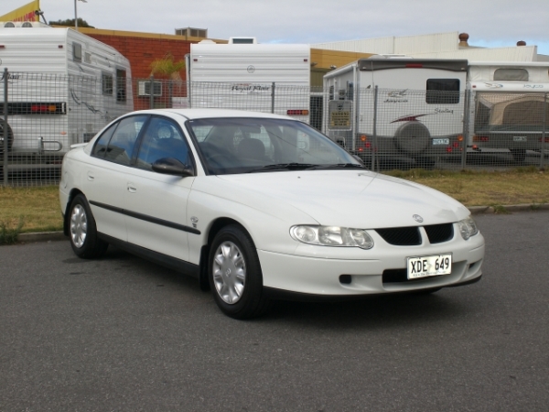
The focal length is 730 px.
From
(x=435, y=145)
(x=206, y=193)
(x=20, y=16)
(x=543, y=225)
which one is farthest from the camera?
(x=20, y=16)

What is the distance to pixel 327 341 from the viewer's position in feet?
15.7

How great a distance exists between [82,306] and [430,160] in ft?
36.9

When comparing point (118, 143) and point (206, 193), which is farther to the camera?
point (118, 143)

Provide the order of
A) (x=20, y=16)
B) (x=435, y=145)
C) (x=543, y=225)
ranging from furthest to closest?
(x=20, y=16) → (x=435, y=145) → (x=543, y=225)

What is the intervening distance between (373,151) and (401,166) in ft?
2.95

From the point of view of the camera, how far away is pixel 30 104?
12.8m

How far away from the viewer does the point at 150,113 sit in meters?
6.71

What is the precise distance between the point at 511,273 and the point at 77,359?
426cm

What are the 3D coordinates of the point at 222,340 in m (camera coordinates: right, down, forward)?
(-0.34, 0.88, 4.80)

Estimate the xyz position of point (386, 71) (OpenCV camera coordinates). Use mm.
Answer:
(2534, -3031, 16438)

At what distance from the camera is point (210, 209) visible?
213 inches

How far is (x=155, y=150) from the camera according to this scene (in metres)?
6.41

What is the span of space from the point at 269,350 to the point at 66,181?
4.03 metres

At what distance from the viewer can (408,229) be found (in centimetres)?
498

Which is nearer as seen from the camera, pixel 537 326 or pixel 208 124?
pixel 537 326

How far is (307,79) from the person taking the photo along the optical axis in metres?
16.1

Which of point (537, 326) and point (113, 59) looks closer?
point (537, 326)

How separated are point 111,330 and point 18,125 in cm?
882

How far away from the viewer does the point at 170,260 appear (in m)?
5.95

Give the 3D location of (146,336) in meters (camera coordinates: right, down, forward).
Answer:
(-0.86, 0.88, 4.88)

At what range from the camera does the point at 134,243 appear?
646cm

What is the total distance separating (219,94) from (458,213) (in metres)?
9.89
